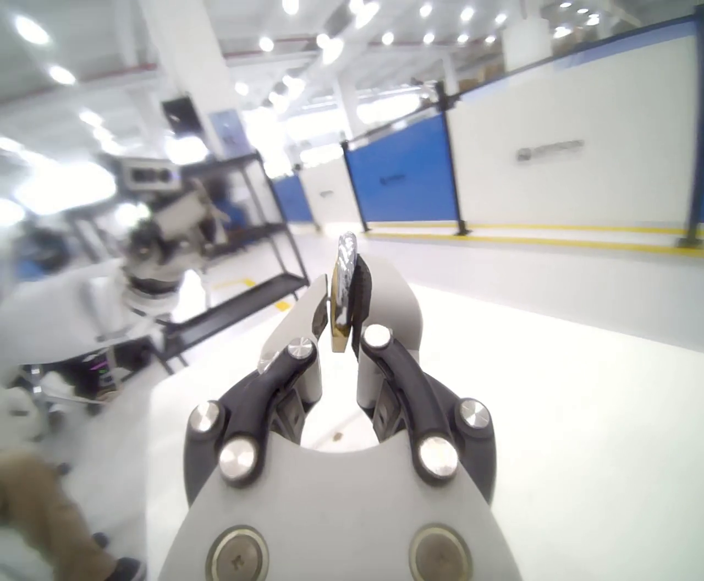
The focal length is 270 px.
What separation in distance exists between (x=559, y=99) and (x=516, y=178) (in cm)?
53.5

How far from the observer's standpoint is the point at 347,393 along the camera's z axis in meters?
0.396

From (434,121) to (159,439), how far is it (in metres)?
2.535

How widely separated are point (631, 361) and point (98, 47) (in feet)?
18.054

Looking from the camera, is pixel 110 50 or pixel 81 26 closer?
pixel 81 26

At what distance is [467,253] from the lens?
207.8cm

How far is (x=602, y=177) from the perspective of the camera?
1.506 m

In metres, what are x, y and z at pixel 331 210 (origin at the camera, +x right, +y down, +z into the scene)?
(-0.255, -0.975, 3.946)

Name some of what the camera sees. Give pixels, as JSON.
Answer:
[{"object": "lock", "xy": [339, 323]}]

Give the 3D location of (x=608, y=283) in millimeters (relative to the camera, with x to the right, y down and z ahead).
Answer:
(1312, 35, 1267)

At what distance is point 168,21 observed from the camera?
230.7cm

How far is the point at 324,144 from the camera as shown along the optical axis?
5.886 metres

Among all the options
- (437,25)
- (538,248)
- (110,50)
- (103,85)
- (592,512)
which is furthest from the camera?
(437,25)

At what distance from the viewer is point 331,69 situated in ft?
16.589

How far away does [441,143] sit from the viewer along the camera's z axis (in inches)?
86.76

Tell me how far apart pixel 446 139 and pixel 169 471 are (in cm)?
250.9

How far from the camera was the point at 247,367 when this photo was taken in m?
0.544

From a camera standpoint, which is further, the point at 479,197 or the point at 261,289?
the point at 479,197
